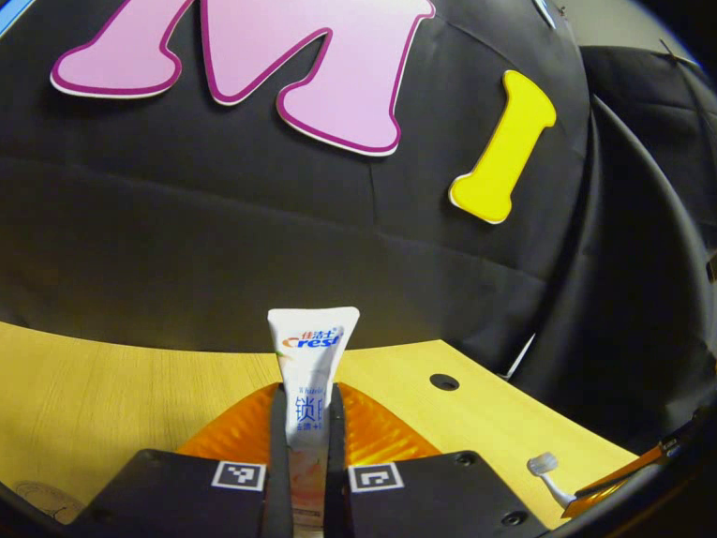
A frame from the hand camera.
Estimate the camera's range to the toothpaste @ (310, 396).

Around 12.4 centimetres

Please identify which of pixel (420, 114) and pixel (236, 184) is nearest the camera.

Pixel (236, 184)

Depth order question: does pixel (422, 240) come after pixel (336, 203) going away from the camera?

Yes

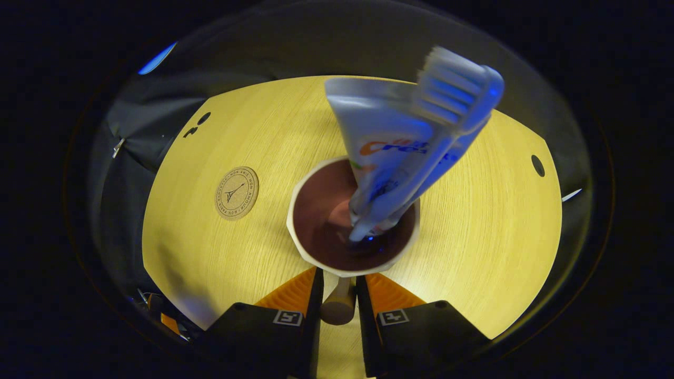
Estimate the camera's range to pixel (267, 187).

Around 21.6 centimetres

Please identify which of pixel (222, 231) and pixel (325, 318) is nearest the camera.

Pixel (325, 318)

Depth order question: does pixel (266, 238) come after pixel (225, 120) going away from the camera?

No

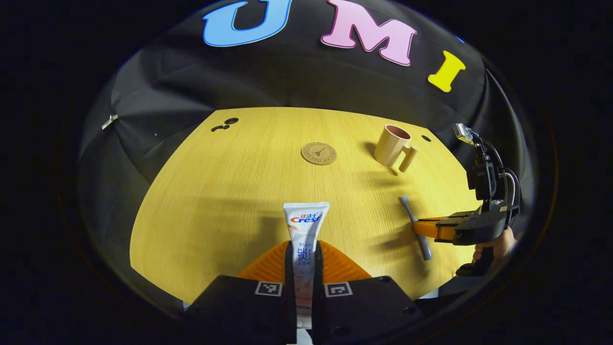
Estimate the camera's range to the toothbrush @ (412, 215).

Around 27.4 centimetres

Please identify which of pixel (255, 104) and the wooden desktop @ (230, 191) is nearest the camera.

The wooden desktop @ (230, 191)

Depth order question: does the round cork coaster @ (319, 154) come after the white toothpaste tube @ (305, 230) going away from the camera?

Yes

